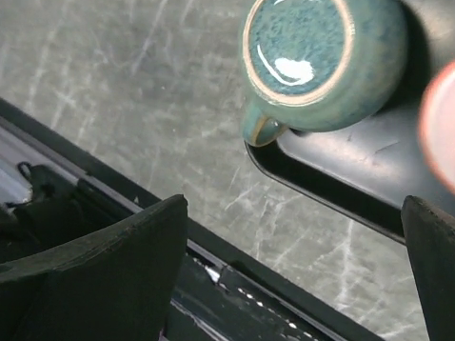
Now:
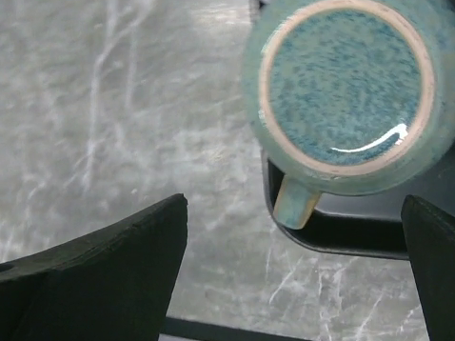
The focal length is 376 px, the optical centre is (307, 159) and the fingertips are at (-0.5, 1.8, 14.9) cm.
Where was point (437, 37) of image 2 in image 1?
[363, 24]
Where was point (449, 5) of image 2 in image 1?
[388, 7]
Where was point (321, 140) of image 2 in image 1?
[272, 72]
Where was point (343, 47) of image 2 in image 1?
[306, 11]
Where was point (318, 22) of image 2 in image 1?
out of view
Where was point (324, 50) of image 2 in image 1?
[293, 10]
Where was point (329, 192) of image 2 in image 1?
[273, 117]
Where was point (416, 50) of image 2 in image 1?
[346, 28]
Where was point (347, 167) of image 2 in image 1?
[281, 95]
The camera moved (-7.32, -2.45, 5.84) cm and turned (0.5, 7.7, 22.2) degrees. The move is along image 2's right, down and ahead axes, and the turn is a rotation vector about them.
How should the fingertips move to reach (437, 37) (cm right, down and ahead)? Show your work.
Same point in image 1: (363, 24)
Lens distortion: small
With the camera's turn undone = (363, 24) rotated by (-0.5, -7.7, -22.2) degrees = (259, 26)
Parallax in x = 259 - 437 = -178 px
Pixels from centre = 259 - 307 = -48 px
Depth = (focal length * move right - pixels from centre * move ahead) / parallax = (376 * (-7.32) - (-48) * 5.84) / (-178) = (-2752.32 - (-280.32)) / (-178) = -2472 / (-178) = 13.9 cm
Right of the camera = (x - centre x) * depth / focal length = (437 - 307) * 13.9 / 376 = 4.8 cm
Down from the camera = (y - centre y) * depth / focal length = (37 - 159) * 13.9 / 376 = -4.5 cm
From the fingertips = (right, down, depth) - fingertips = (4.8, -4.5, 13.9) - (-0.5, 1.8, 14.9) = (5.3, -6.3, -1.0) cm
Between the fingers? no
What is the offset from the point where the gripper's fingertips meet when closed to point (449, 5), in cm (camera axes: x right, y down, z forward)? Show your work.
Same point in image 1: (388, 7)
Lens distortion: small
With the camera's turn undone = (388, 7) rotated by (-0.5, -7.7, -22.2) degrees = (276, 3)
Parallax in x = 276 - 449 = -173 px
Pixels from centre = 276 - 307 = -31 px
Depth = (focal length * move right - pixels from centre * move ahead) / parallax = (376 * (-7.32) - (-31) * 5.84) / (-173) = (-2752.32 - (-181.04)) / (-173) = -2571.28 / (-173) = 14.9 cm
Right of the camera = (x - centre x) * depth / focal length = (449 - 307) * 14.9 / 376 = 5.6 cm
Down from the camera = (y - centre y) * depth / focal length = (5 - 159) * 14.9 / 376 = -6.1 cm
From the fingertips = (right, down, depth) - fingertips = (5.6, -6.1, 14.9) - (-0.5, 1.8, 14.9) = (6.1, -7.9, 0.0) cm
Between the fingers? no
